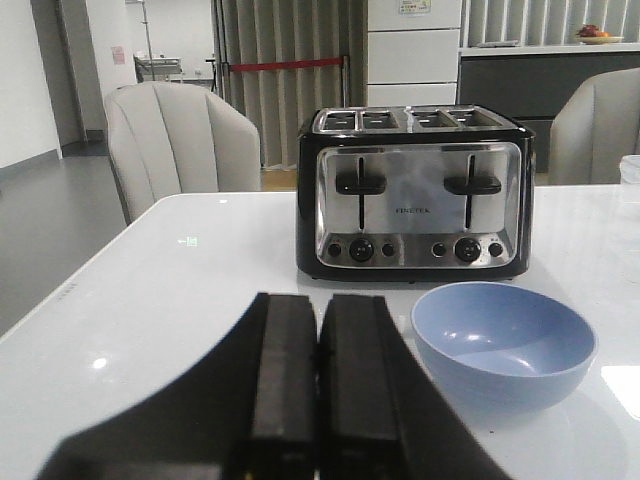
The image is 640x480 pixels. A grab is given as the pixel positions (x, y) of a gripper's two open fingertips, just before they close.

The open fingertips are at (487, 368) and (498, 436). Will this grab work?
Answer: Yes

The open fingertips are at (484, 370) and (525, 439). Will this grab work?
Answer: Yes

